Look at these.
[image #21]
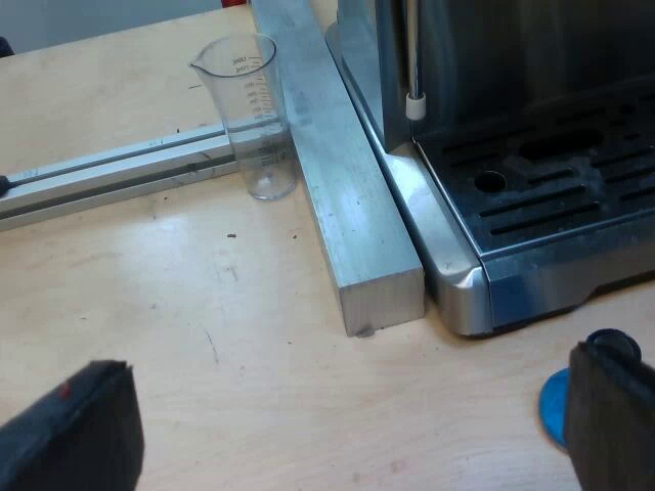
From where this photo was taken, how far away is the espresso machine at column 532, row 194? 374 millimetres.
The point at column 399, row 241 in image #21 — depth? 371 millimetres.
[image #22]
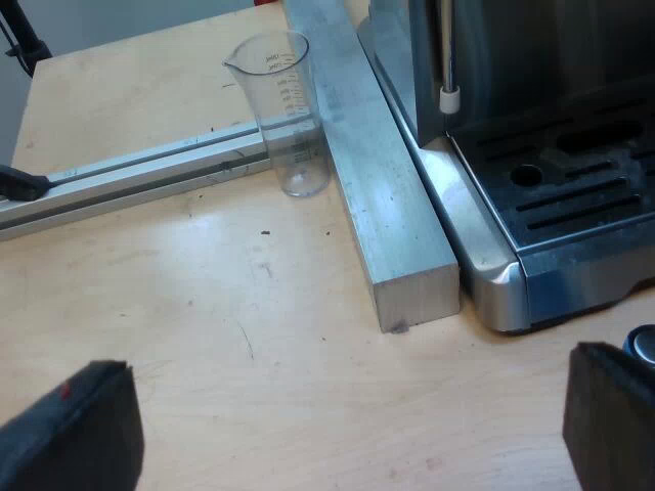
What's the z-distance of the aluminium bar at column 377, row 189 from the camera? 402 millimetres.
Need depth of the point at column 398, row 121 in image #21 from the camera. 408 millimetres.
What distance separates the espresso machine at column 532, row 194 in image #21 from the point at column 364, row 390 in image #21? 154 millimetres.
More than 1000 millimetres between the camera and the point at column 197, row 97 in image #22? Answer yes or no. No.
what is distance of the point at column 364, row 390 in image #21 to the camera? 367 millimetres.
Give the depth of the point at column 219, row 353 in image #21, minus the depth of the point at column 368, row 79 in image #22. -84 millimetres.
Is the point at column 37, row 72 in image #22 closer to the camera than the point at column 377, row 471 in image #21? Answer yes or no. No.
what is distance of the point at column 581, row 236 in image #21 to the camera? 351 millimetres.
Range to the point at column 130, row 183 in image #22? 501 millimetres.
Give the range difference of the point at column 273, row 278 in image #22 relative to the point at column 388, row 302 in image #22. 68 millimetres.
